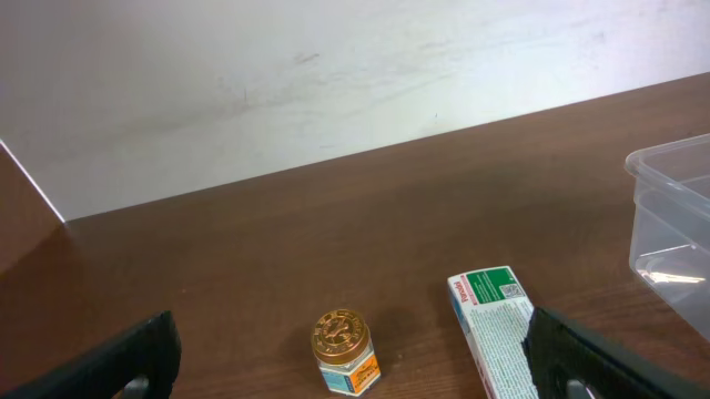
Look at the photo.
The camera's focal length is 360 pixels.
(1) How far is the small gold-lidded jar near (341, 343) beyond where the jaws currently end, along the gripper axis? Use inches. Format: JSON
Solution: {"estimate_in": 3.9}
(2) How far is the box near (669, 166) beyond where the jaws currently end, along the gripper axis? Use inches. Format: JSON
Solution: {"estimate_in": 6.8}
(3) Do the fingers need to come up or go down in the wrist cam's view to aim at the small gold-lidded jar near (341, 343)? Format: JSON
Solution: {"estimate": "down"}
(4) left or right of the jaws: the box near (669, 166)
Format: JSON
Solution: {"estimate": "right"}
